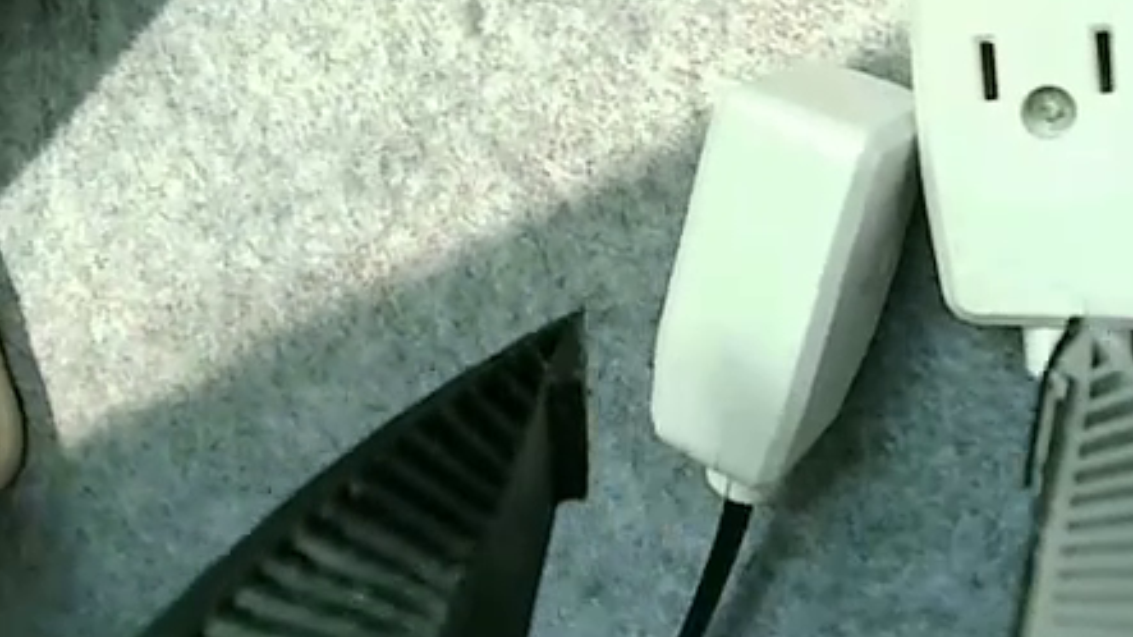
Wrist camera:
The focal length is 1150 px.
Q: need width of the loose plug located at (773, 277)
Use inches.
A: ~1.1 inches
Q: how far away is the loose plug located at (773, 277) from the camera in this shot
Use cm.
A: ~14.2 centimeters
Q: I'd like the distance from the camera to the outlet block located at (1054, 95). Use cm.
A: ~12.7 centimeters
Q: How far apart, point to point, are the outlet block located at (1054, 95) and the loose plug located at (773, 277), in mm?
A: ~39 millimeters
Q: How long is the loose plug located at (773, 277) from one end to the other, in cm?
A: ~5.9 centimeters
